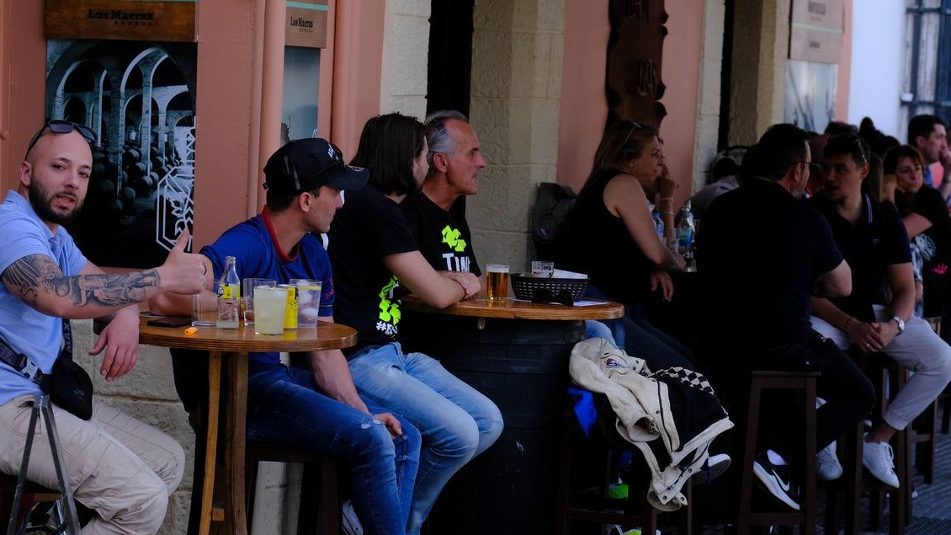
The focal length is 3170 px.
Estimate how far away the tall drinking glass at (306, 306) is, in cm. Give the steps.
Edges: (306, 279), (306, 327)
Physical span ≈ 13.2 cm
Span in the image = 327 - 279 = 48 px
Depth = focal length * physical span / span in the image = 3170 * 13.2 / 48 = 871.8 cm
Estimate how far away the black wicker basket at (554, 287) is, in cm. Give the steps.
Edges: (512, 286), (586, 290)
Physical span ≈ 25.2 cm
Span in the image = sqrt((586 - 512)^2 + (290 - 286)^2) = 74 px
Depth = focal length * physical span / span in the image = 3170 * 25.2 / 74 = 1079.5 cm
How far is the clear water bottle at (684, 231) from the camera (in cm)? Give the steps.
Edges: (689, 200), (686, 269)
Physical span ≈ 35.8 cm
Span in the image = sqrt((689 - 686)^2 + (269 - 200)^2) = 69 px
Depth = focal length * physical span / span in the image = 3170 * 35.8 / 69 = 1644.7 cm
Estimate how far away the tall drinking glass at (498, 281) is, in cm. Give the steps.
Edges: (498, 264), (498, 299)
Physical span ≈ 12.1 cm
Span in the image = 299 - 264 = 35 px
Depth = focal length * physical span / span in the image = 3170 * 12.1 / 35 = 1095.9 cm
